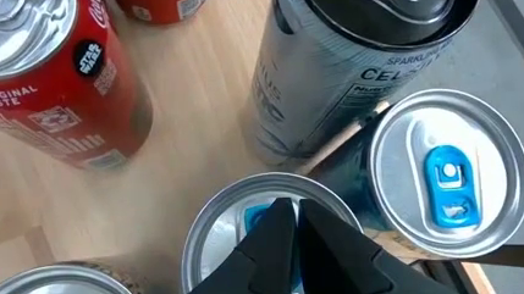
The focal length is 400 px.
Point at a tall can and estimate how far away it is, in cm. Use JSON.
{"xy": [428, 173], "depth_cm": 11.6}
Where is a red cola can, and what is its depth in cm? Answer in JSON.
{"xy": [6, 38], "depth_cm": 11.9}
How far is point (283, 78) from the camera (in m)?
0.140
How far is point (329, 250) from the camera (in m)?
0.074
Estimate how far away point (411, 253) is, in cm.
11.8
